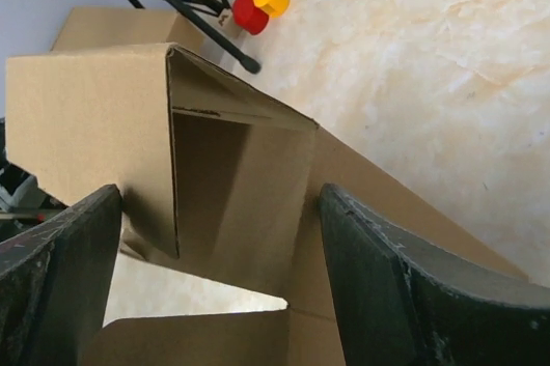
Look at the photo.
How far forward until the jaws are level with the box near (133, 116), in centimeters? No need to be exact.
About 2 cm.
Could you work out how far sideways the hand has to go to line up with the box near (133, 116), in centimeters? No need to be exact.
3 cm left.
